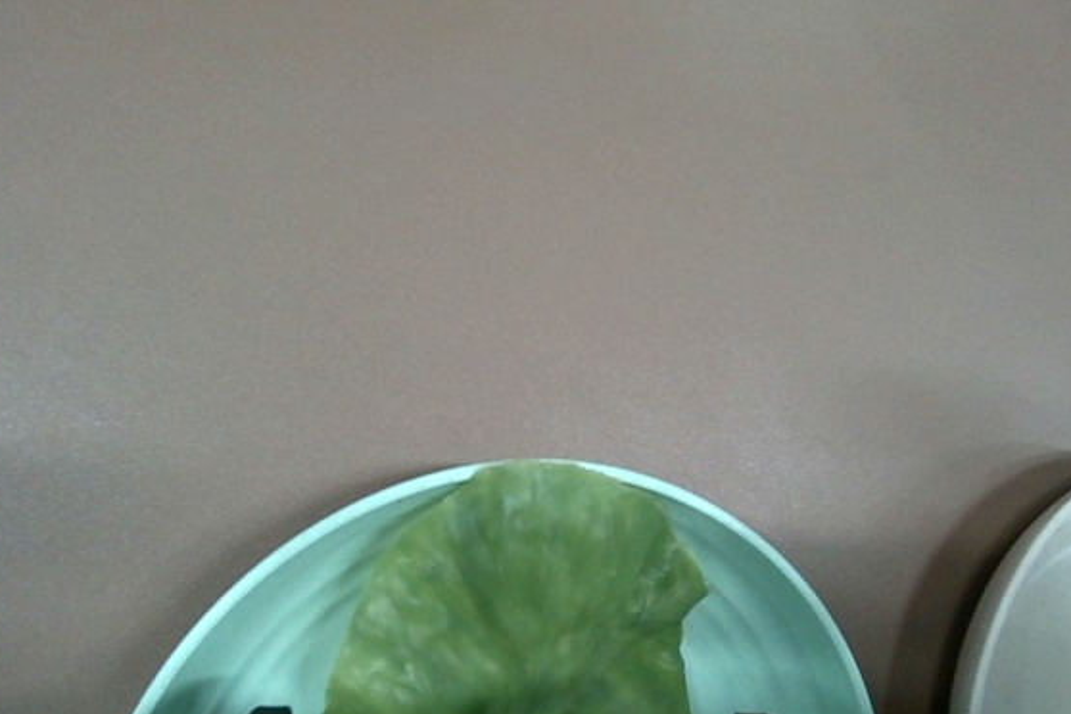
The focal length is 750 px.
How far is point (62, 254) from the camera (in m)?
0.175
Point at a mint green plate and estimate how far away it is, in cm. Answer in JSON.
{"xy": [766, 649], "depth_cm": 21.0}
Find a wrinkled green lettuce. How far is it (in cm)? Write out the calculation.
Pixel: (509, 713)
Endpoints: (329, 690), (686, 690)
Span in the image = 686 - 329 = 357 px
Actual span ≈ 9.2 cm
Distance = focal length × actual span / span in the image = 750 × 9.2 / 357 = 19.3 cm
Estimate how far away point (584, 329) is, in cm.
21.2
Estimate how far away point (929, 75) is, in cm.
25.3
